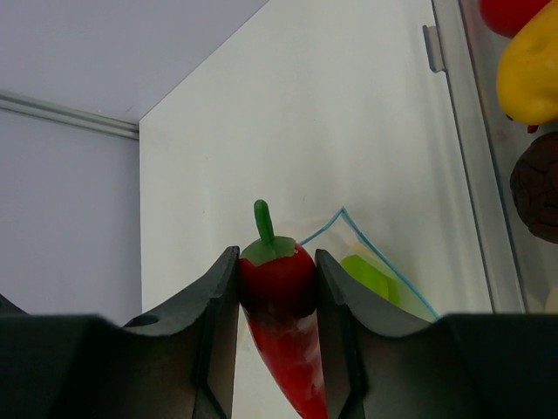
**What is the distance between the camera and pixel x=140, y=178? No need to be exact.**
76 centimeters.

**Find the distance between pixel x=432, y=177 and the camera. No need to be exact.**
31 centimeters.

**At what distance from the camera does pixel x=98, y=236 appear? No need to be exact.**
72 centimeters.

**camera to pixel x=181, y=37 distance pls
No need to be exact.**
55 centimeters.

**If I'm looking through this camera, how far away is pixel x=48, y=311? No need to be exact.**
63 centimeters.

